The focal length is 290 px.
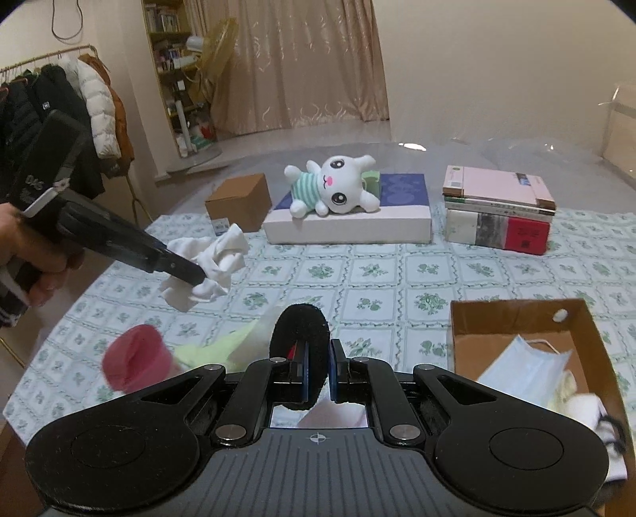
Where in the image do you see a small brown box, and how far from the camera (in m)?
[238,203], 0.693 m

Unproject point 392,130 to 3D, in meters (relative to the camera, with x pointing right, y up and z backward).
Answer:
(0.353, 0.674, -1.246)

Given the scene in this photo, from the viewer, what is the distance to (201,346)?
17.81 inches

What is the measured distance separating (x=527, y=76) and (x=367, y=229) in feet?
4.025

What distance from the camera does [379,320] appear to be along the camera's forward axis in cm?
43.7

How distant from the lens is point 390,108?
118.4cm

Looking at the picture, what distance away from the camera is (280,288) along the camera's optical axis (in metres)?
0.542

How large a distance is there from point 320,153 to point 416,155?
0.417m

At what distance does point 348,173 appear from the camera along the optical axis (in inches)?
22.32

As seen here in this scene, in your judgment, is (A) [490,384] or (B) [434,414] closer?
(B) [434,414]

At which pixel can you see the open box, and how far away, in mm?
(512, 318), 341 mm

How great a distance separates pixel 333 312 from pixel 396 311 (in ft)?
0.322

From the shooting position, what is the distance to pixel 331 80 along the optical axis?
177.4 cm

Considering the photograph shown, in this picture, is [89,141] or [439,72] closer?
[89,141]

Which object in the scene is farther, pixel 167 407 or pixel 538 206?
pixel 538 206

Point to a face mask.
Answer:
(524, 370)

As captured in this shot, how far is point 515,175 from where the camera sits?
0.546 m

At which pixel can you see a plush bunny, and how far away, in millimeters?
(334, 186), 571 millimeters

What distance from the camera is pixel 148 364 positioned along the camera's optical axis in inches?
10.41

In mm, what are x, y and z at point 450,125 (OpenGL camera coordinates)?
(613, 689, -1147)

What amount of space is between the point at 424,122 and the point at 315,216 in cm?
95.1
